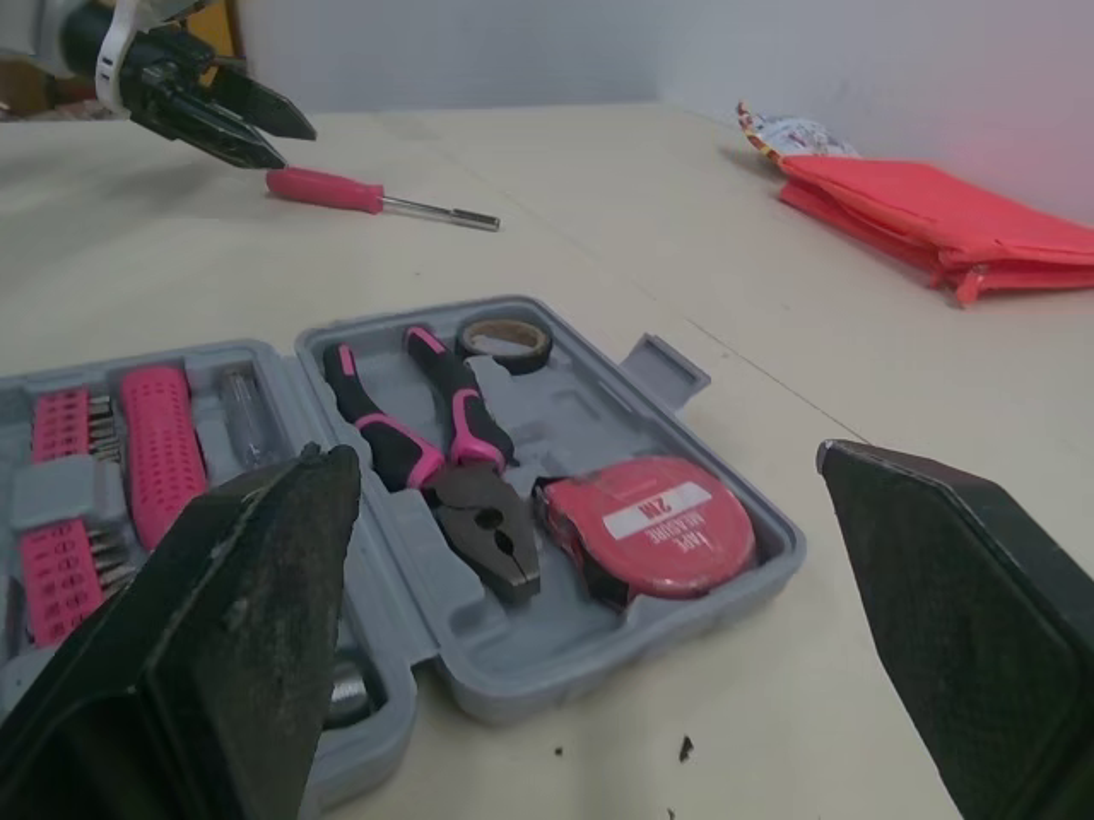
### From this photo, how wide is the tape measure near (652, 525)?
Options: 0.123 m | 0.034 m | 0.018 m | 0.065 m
0.065 m

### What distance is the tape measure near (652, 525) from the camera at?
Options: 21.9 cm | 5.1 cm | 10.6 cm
21.9 cm

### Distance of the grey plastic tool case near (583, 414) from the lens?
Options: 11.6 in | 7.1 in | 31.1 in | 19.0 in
11.6 in

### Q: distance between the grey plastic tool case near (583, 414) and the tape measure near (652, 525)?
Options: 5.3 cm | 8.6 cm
8.6 cm

